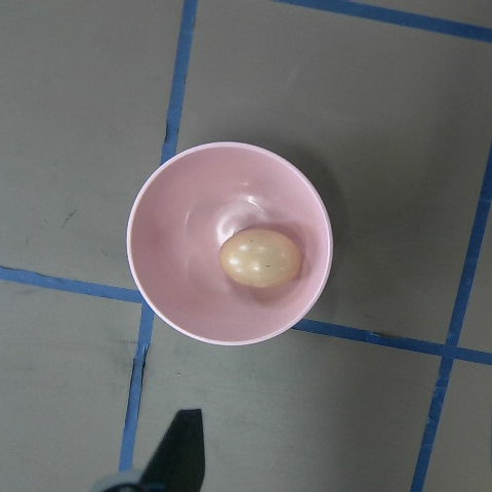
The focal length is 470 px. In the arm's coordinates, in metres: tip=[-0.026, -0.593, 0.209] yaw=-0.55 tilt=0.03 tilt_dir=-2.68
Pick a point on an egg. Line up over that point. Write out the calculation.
Egg: at (261, 258)
Spot straight below the gripper: (327, 285)
Offset right in the image ≈ -0.046 m
Offset up in the image ≈ 0.028 m
Image right, in the arm's axes = (cos(yaw), sin(yaw)) = (cos(-0.55), sin(-0.55)) = (0.853, -0.523)
Image up, in the arm's axes = (-sin(yaw), cos(yaw)) = (0.523, 0.853)
Move = offset right * image right + offset up * image up = -0.046 * (0.853, -0.523) + 0.028 * (0.523, 0.853) = (-0.025, 0.048) m
Target = tip + move = (-0.026, -0.593) + (-0.025, 0.048) = (-0.051, -0.545) m
Distance to move = sqrt((-0.025)^2 + 0.048^2) = 0.054 m
Already lined up (within 0.02 m)? 0.054 >= 0.02, so no
